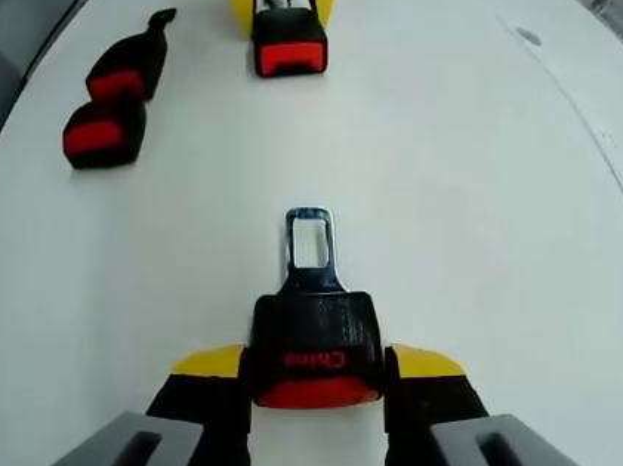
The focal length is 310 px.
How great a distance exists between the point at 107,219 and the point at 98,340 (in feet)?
0.232

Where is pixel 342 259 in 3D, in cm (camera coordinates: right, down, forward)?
(1.6, 1.3, 15.7)

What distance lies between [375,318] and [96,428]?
150 millimetres

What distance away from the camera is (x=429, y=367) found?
0.090 metres

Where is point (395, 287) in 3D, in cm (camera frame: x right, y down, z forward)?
(4.3, 2.8, 15.3)

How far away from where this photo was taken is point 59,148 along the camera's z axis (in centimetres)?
17.5

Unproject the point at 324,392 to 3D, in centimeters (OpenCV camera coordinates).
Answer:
(0.5, 6.0, 10.6)

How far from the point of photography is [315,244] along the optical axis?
15.6cm

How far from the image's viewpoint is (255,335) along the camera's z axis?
122 mm

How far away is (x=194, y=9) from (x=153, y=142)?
0.206 meters

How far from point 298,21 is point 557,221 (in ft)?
0.798

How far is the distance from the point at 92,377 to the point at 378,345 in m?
0.141

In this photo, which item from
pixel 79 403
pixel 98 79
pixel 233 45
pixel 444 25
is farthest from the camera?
pixel 444 25

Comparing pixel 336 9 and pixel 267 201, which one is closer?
pixel 267 201

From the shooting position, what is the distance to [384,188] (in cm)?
17.7

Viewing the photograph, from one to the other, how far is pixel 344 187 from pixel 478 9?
399 mm

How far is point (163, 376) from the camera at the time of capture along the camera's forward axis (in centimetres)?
12.6

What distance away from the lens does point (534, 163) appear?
0.657 ft

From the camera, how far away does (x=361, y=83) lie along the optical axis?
21.6cm

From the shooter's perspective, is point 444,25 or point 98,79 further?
point 444,25

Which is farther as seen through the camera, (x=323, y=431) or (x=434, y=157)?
(x=434, y=157)

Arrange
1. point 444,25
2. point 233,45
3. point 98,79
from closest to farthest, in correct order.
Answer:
1. point 98,79
2. point 233,45
3. point 444,25

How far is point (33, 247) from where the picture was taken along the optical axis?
0.142 metres
